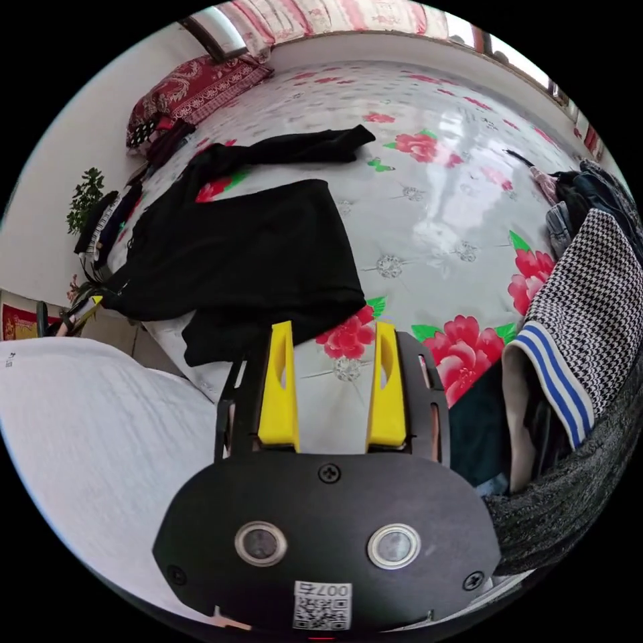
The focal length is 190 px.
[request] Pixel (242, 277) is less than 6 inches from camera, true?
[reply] no
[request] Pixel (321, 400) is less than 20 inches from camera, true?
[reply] yes
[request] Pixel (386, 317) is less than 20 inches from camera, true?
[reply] yes
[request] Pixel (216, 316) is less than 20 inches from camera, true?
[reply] yes
